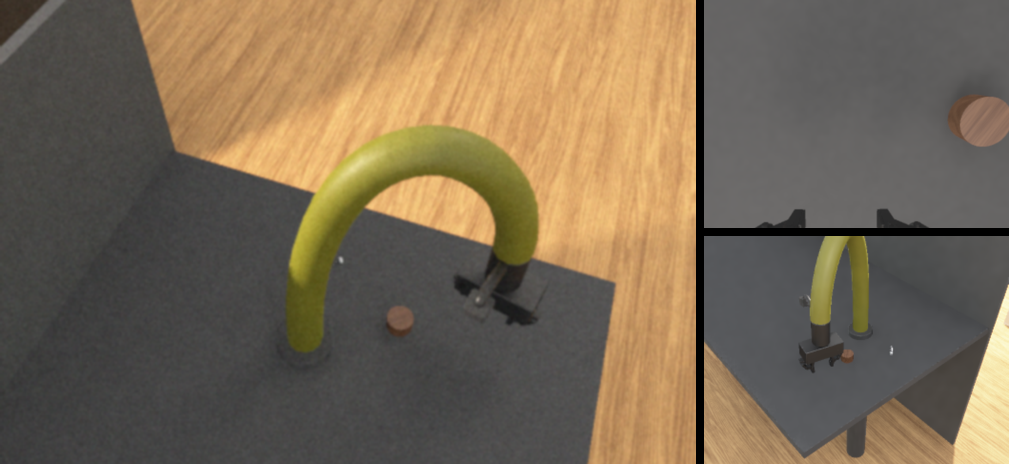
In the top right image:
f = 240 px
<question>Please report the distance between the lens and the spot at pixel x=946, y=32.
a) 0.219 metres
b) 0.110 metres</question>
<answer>a) 0.219 metres</answer>
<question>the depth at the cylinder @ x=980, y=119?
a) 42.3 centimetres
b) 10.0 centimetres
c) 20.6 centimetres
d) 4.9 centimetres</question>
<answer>c) 20.6 centimetres</answer>
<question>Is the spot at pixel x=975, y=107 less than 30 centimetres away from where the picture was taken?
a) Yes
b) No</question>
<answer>a) Yes</answer>
